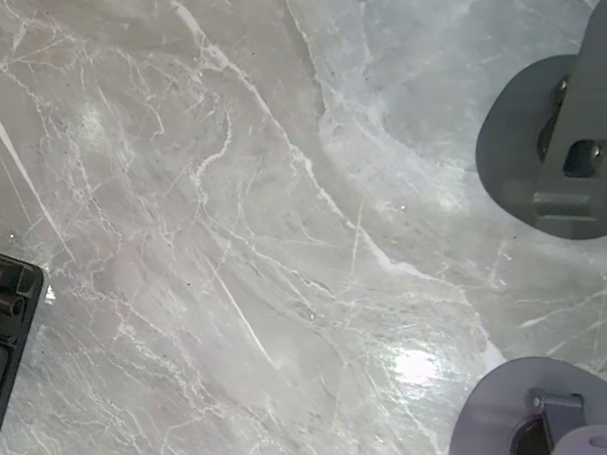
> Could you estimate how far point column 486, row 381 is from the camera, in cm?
The camera's distance to point column 486, row 381 comes out to 30.3 centimeters.
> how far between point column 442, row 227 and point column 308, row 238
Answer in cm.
The segment joining point column 442, row 227 and point column 308, row 238 has a length of 6.8 centimeters.
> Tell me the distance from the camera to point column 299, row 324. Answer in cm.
Point column 299, row 324 appears at a camera distance of 31.0 centimeters.
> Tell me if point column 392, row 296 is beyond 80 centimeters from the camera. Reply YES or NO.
NO
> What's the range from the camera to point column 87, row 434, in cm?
Point column 87, row 434 has a depth from the camera of 29.8 centimeters.
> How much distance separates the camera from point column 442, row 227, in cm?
The camera sees point column 442, row 227 at a depth of 31.9 centimeters.
